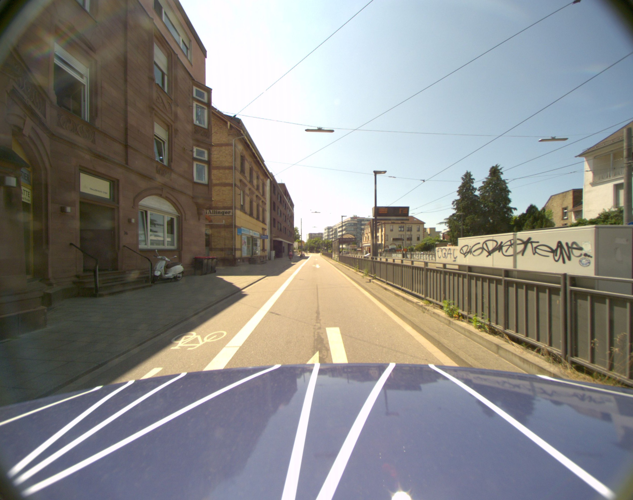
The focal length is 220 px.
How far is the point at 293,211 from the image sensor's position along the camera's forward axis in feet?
236

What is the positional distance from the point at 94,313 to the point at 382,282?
8.45 meters

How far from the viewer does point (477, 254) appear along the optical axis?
3510 mm

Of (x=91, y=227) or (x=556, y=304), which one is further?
(x=91, y=227)

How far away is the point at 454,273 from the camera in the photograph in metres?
3.98

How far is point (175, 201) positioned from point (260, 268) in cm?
984

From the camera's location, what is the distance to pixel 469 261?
366 centimetres

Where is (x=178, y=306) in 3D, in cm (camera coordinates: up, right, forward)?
(-158, -406, 649)

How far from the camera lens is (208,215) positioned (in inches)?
790

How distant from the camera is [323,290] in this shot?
353 inches

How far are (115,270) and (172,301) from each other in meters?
3.02

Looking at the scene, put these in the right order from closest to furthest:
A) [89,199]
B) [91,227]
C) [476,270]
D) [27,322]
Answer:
[476,270] → [27,322] → [89,199] → [91,227]

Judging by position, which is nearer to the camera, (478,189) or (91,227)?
(91,227)

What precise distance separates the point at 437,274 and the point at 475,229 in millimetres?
42700

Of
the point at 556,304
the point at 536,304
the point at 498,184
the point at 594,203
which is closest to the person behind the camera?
the point at 556,304

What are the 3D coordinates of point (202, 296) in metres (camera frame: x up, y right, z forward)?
(-1.55, -4.09, 7.85)

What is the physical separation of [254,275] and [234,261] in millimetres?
6414

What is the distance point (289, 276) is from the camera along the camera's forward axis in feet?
47.4

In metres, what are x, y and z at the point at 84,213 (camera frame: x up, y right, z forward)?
(1.40, -8.37, 7.99)

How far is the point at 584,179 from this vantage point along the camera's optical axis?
20.4m

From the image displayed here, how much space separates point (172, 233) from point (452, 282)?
15201mm

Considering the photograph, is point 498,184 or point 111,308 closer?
point 111,308

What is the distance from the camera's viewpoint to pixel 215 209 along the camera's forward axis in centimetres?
2017
